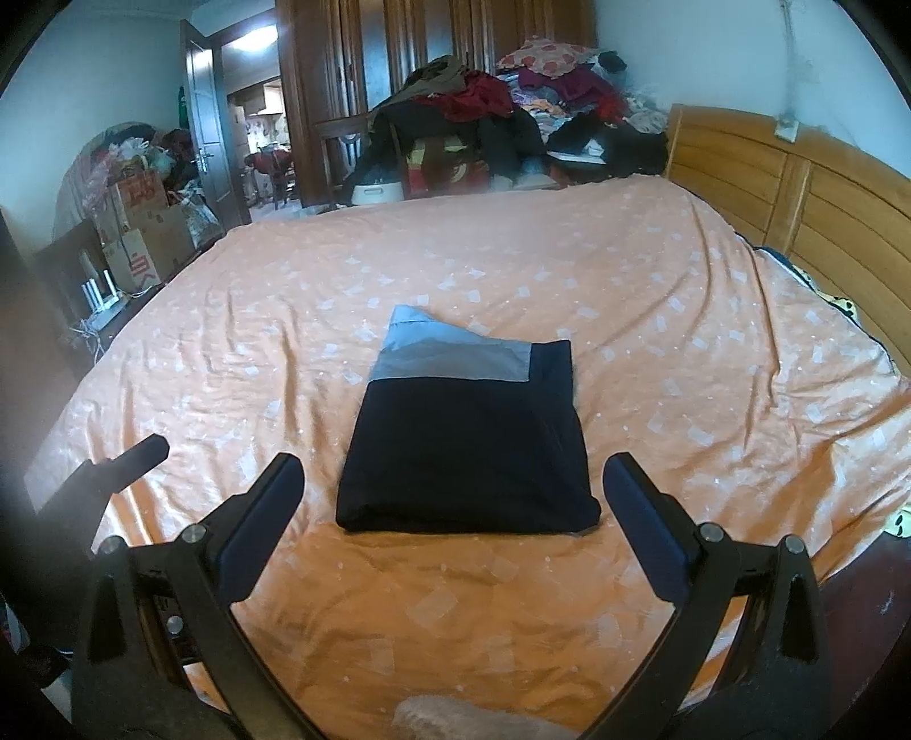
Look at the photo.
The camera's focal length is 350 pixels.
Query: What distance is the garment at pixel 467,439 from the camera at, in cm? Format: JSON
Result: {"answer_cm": 38.5}
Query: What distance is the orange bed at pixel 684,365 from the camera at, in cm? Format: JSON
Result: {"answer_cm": 47.2}
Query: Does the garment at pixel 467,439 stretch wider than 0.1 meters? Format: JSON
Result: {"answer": true}
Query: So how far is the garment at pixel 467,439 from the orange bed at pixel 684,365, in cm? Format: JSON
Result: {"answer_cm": 37.4}
